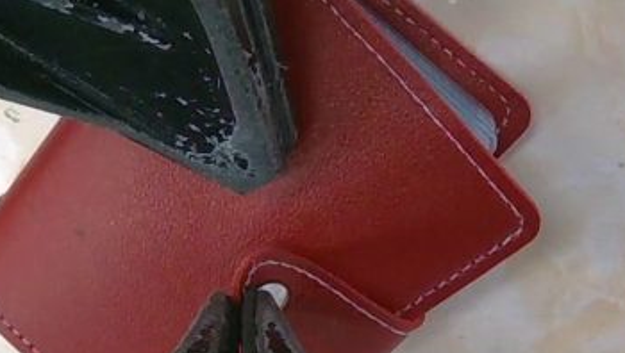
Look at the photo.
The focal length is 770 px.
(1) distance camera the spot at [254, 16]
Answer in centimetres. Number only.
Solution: 11.9
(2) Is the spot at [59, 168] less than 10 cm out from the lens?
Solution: No
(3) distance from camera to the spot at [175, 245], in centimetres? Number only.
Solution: 15.3
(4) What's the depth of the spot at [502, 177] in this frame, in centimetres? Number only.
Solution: 13.8
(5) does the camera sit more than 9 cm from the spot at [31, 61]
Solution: Yes
